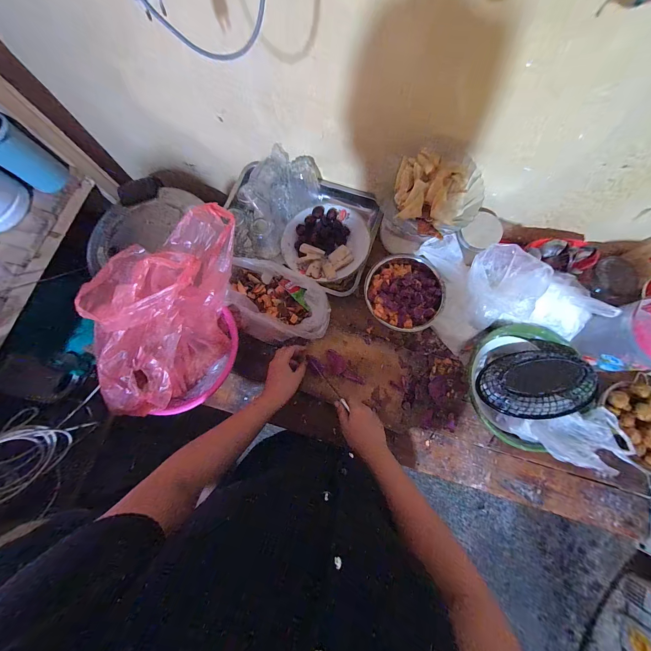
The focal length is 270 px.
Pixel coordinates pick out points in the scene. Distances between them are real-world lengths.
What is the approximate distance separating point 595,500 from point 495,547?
0.925m

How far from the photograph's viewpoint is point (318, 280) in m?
0.637

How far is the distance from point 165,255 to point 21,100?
0.809 meters

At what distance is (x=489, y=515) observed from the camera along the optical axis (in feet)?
4.074

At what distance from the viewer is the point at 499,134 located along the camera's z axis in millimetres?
488

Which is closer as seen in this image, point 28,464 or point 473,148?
point 473,148

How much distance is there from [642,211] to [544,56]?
1.258 ft

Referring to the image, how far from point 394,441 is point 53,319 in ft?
4.091

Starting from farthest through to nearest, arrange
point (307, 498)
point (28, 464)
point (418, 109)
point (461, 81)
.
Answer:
point (28, 464), point (307, 498), point (418, 109), point (461, 81)

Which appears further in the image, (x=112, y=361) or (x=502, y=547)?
(x=502, y=547)

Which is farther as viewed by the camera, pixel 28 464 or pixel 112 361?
pixel 28 464

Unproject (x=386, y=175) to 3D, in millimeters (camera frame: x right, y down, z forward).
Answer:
(138, -338, 620)

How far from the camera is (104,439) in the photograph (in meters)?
1.137

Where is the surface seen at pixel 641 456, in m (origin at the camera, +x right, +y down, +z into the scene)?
(0.598, 0.247, 0.518)

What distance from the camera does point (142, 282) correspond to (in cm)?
43.3

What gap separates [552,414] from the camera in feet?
1.646

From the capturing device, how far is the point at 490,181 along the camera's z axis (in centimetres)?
57.6

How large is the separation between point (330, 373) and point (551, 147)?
0.585 m

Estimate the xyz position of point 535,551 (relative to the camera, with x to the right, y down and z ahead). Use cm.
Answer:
(93.0, 100.0, 121.5)

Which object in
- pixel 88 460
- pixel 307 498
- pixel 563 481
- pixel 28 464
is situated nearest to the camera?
pixel 563 481

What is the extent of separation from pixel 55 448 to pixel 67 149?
100.5 centimetres

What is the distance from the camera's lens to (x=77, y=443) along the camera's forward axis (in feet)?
3.470

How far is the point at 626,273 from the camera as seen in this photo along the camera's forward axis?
0.566 meters
